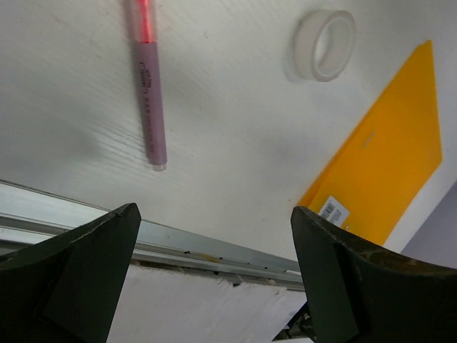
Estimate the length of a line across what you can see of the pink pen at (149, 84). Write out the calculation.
Actual size ≈ 1.4 cm
Opposite edges: (137, 86), (160, 83)
Size in pixels = √((160 - 137)² + (86 - 83)²) = 23 px
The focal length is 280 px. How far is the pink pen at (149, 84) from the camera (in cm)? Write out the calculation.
Distance = focal length × actual size / size in pixels = 280 × 1.4 / 23 = 17.0 cm
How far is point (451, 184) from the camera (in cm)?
63.6
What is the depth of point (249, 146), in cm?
23.9
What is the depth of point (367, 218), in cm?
44.3
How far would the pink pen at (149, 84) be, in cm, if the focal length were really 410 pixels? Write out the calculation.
Distance = focal length × actual size / size in pixels = 410 × 1.4 / 23 = 25.0 cm
